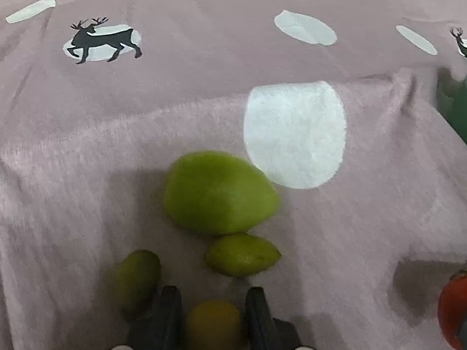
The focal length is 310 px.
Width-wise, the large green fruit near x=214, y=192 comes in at 3.5cm.
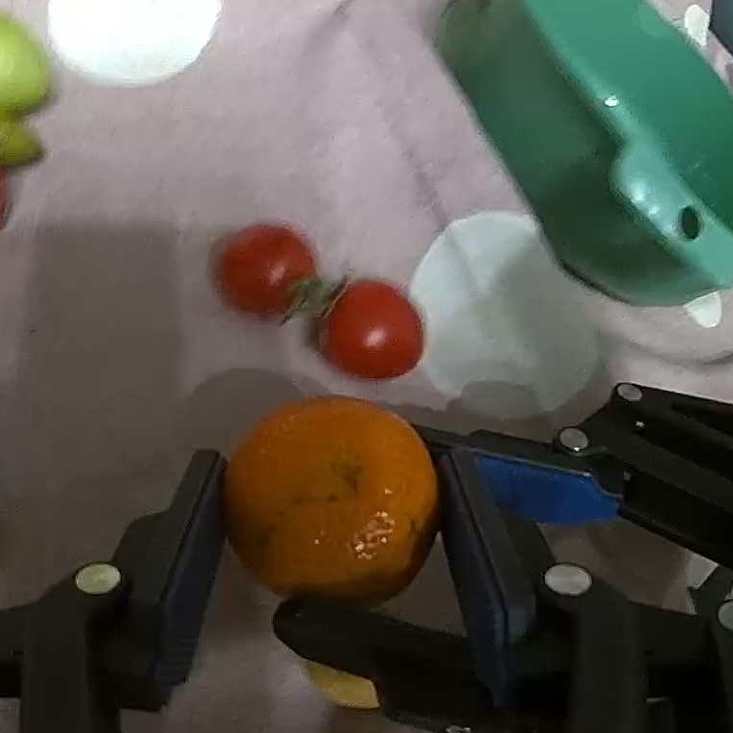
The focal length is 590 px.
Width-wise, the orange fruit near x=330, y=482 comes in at 3.9cm.
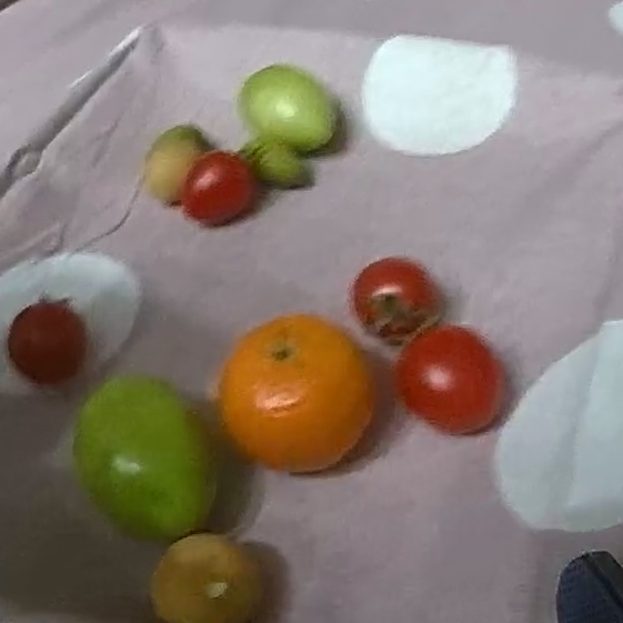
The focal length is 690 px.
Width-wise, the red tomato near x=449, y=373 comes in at 3.2cm.
